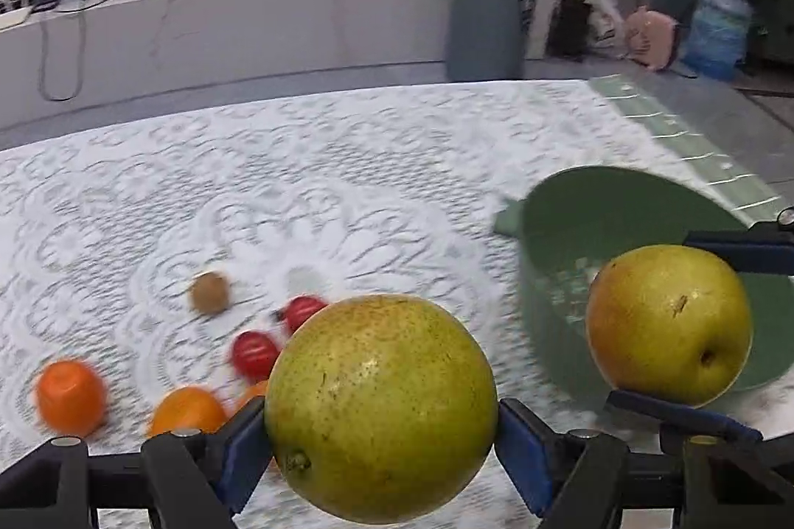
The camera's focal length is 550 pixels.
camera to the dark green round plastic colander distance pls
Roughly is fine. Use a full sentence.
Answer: The depth of the dark green round plastic colander is 37 cm.
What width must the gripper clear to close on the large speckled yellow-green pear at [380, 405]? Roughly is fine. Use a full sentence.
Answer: Side to side, the width of the large speckled yellow-green pear at [380, 405] is about 6 cm.
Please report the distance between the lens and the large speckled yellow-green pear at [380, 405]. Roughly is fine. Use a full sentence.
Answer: Along the camera's viewing axis, the large speckled yellow-green pear at [380, 405] is 12 cm out.
